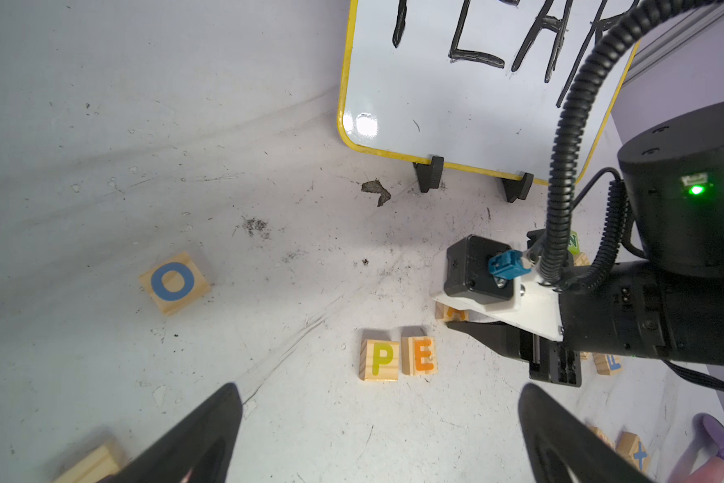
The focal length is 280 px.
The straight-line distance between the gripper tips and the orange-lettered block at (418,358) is 15.8 cm.
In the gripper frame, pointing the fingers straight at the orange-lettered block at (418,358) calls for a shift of 3.1 cm to the right and 10.7 cm down.
